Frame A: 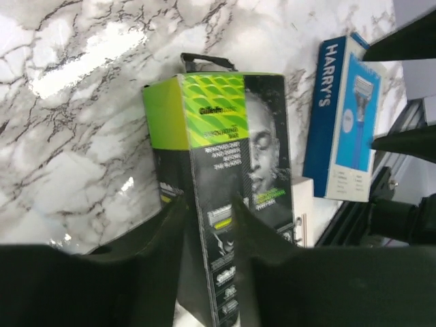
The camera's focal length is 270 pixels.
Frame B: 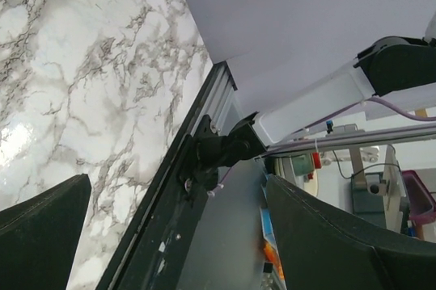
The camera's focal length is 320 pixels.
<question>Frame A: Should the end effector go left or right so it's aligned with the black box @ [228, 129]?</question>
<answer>right</answer>
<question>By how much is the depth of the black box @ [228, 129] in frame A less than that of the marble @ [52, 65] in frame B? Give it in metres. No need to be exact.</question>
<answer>0.20</answer>
